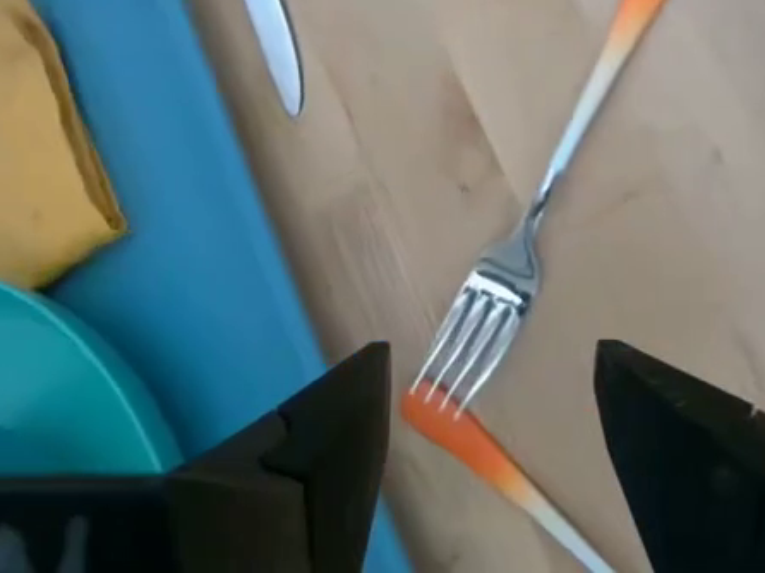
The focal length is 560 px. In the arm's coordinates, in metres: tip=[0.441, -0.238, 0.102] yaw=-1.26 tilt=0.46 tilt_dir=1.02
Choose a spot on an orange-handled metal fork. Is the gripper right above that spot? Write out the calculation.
Orange-handled metal fork: at (510, 265)
Spot straight below the gripper: (549, 314)
Gap right in the picture ≈ -0.014 m
Gap up in the picture ≈ 0.018 m
Picture right, in the arm's axes = (cos(yaw), sin(yaw)) = (cos(-1.26), sin(-1.26)) = (0.306, -0.952)
Picture up, in the arm's axes = (-sin(yaw), cos(yaw)) = (0.952, 0.306)
Move = gap right * picture right + gap up * picture up = -0.014 * (0.306, -0.952) + 0.018 * (0.952, 0.306) = (0.013, 0.019) m
Target = tip + move = (0.441, -0.238) + (0.013, 0.019) = (0.454, -0.219) m
Distance to move = sqrt(0.013^2 + 0.019^2) = 0.023 m
Lined up (within 0.02 m)? 0.023 >= 0.02, so no
